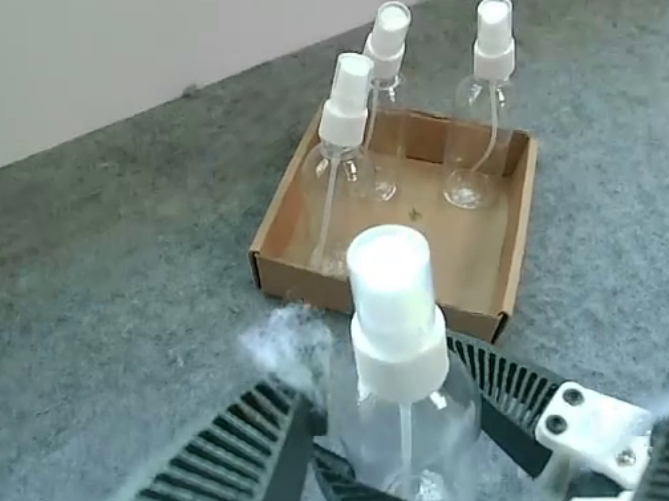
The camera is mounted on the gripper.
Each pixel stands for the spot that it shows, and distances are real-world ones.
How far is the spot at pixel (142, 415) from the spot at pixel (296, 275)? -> 0.116 m
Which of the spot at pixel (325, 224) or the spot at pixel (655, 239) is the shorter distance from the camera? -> The spot at pixel (325, 224)
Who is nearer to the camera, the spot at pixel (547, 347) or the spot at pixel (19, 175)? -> The spot at pixel (547, 347)
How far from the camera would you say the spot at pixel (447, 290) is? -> 0.381 m
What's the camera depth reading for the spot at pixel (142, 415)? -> 0.335 m
